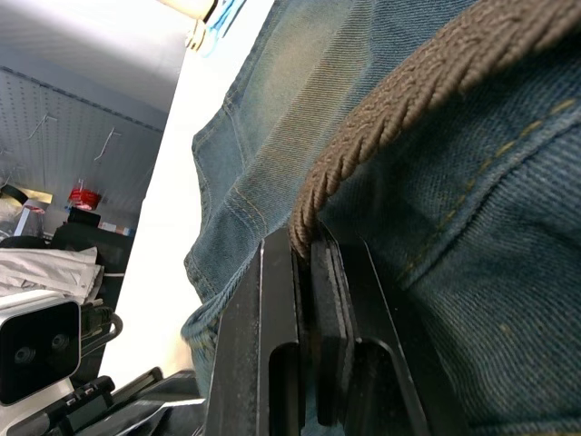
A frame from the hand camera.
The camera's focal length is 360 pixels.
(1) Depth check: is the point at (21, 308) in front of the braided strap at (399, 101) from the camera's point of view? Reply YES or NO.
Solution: NO.
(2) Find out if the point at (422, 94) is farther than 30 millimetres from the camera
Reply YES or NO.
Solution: YES.
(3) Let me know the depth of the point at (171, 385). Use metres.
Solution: It's roughly 0.174 metres from the lens.
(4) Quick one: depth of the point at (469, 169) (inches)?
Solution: Looks like 2.9 inches.
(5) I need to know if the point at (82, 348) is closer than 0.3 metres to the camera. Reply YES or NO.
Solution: YES.
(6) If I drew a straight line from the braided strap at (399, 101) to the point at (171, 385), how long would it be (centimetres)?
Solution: Around 17.0 centimetres, point to point.
